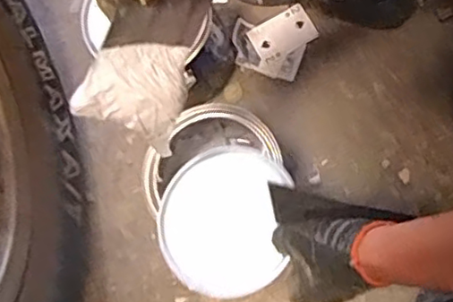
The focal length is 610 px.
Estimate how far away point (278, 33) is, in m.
0.841
